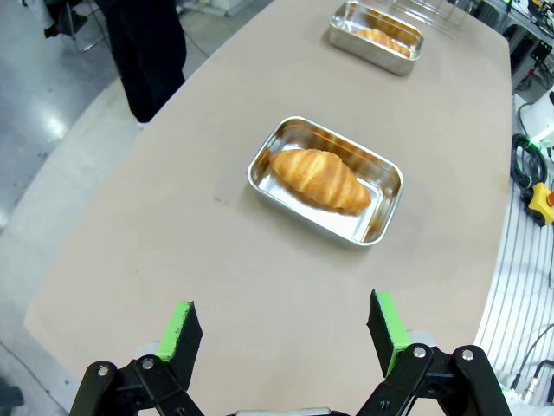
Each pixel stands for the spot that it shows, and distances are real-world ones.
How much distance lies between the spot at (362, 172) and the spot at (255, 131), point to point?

0.171 m.

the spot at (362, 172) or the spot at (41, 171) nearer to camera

The spot at (362, 172).

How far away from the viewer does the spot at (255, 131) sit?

0.468 m.

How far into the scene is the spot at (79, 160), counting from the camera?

1.436 m.

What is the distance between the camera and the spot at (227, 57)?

0.525 m.

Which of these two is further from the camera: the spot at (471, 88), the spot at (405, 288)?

The spot at (471, 88).

